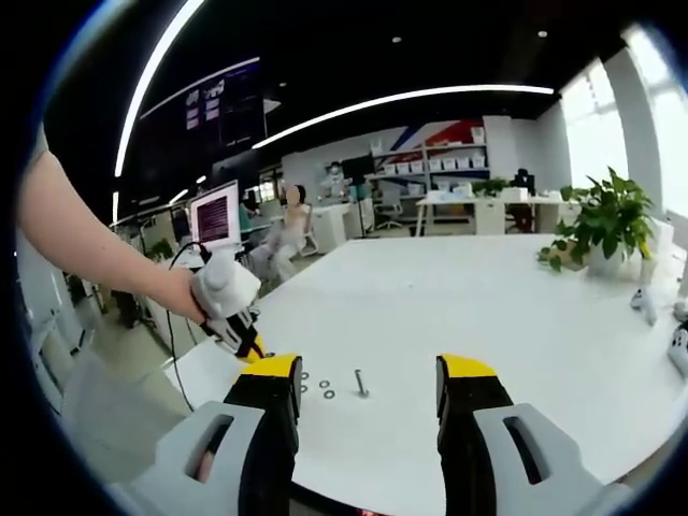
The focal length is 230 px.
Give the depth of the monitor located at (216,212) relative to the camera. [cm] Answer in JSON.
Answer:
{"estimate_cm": 73.1}
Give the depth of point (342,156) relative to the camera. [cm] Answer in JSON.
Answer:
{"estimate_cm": 566.9}
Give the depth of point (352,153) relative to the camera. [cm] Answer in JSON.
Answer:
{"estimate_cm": 557.9}
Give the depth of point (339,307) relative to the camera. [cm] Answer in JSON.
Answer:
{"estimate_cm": 62.1}
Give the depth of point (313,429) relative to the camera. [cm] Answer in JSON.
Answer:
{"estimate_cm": 26.1}
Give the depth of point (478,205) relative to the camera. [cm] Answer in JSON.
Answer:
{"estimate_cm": 264.4}
